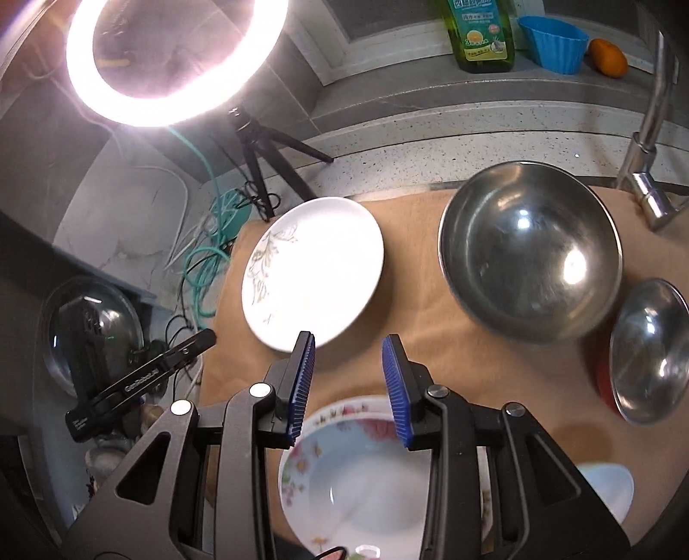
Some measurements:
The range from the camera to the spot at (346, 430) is 7 inches.
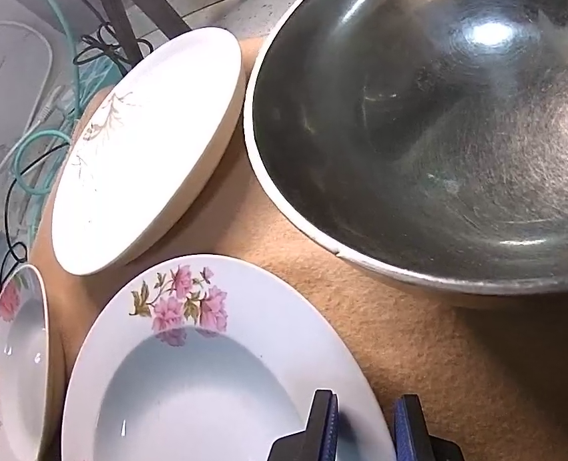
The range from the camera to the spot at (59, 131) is 16 inches.
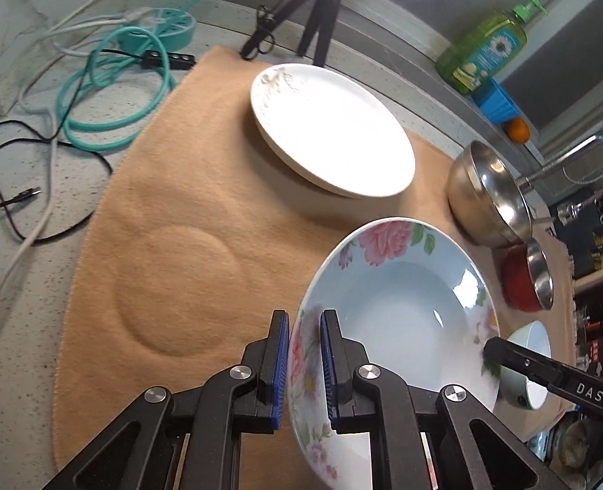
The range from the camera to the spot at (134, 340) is 5 inches.
